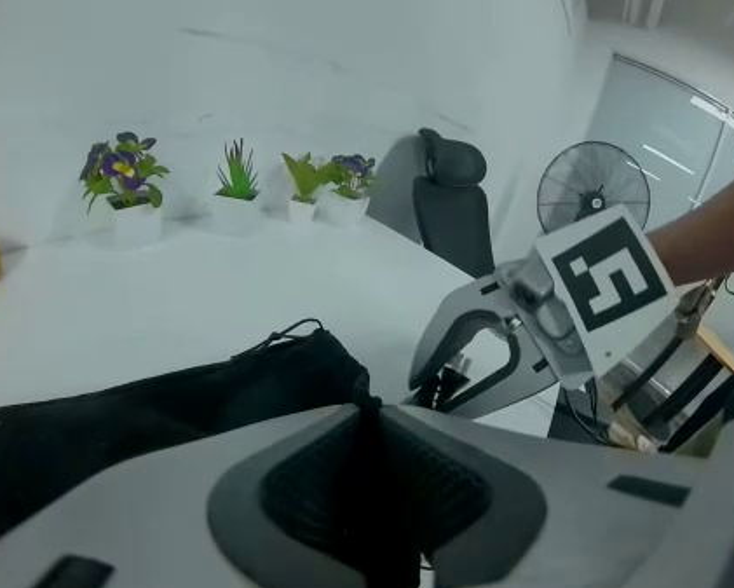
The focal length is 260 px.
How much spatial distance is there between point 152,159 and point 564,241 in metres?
0.470

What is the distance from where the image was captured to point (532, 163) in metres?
1.677

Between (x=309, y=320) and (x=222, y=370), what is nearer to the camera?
(x=222, y=370)

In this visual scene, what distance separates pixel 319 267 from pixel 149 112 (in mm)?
361

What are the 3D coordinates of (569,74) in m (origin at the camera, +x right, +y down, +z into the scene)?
(1.639, -1.744, 1.394)

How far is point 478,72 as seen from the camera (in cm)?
72.4

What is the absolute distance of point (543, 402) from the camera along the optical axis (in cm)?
28.5

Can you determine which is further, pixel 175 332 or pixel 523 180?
pixel 523 180

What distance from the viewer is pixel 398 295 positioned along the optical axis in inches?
15.63

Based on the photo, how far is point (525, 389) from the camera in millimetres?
169

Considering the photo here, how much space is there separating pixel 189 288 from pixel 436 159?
0.651 m

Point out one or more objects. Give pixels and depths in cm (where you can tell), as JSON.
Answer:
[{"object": "white table", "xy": [159, 313], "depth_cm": 24.5}, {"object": "soft black cloth bag", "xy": [107, 431]}]

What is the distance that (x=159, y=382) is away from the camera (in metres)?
0.188

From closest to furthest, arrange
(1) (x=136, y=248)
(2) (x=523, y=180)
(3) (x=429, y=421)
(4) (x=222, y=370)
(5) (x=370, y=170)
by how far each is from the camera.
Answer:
1. (3) (x=429, y=421)
2. (4) (x=222, y=370)
3. (1) (x=136, y=248)
4. (5) (x=370, y=170)
5. (2) (x=523, y=180)

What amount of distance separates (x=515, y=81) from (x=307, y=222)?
124.5cm

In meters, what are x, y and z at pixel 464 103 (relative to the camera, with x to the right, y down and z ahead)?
(0.350, -0.674, 0.773)

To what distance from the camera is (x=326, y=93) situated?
1.480ft

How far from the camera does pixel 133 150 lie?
25.5 cm
